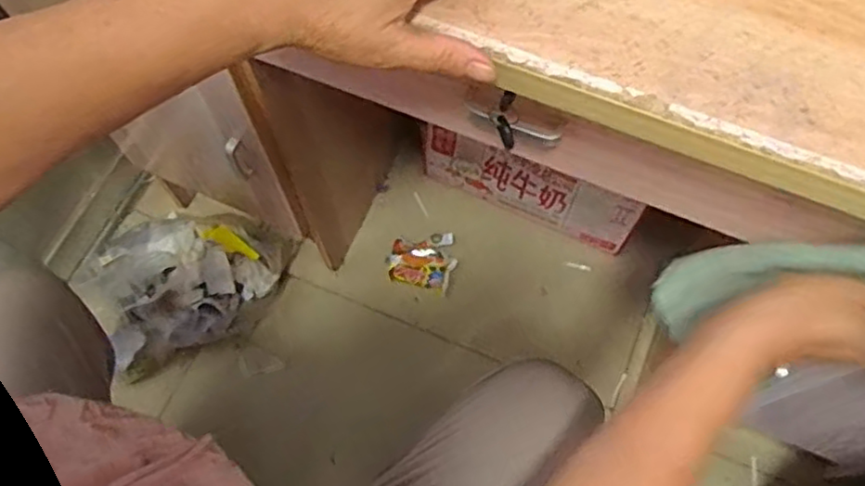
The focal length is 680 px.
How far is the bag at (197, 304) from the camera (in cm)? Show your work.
Opposite edges: (103, 329), (294, 239)
Real span ~ 30.7 cm
Span in the image = sqrt((294 - 103)**2 + (329 - 239)**2) = 211 px
Distance from the camera = focal length * real span / span in the image = 680 * 30.7 / 211 = 98.9 cm
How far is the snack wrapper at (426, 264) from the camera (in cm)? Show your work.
Opposite edges: (386, 262), (458, 262)
Real span ~ 11.1 cm
Span in the image = 458 - 386 = 72 px
Distance from the camera = focal length * real span / span in the image = 680 * 11.1 / 72 = 104.8 cm
